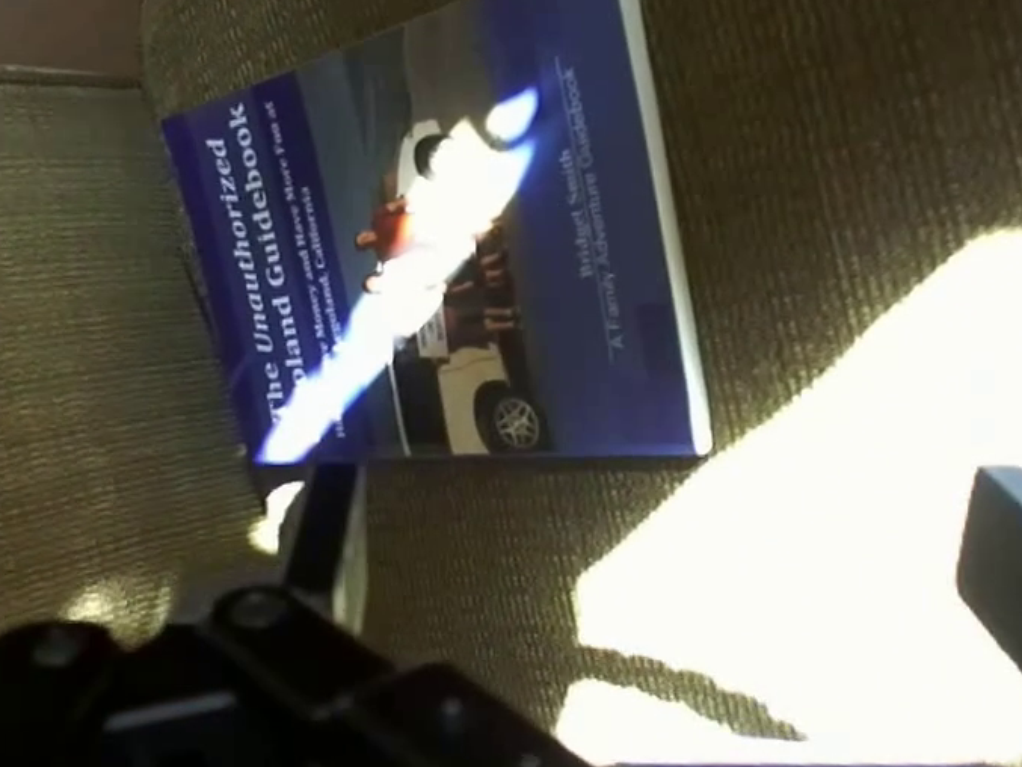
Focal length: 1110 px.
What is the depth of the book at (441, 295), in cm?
39.0
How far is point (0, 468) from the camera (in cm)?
45.4
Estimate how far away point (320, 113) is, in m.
0.413
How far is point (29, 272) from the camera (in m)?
0.465
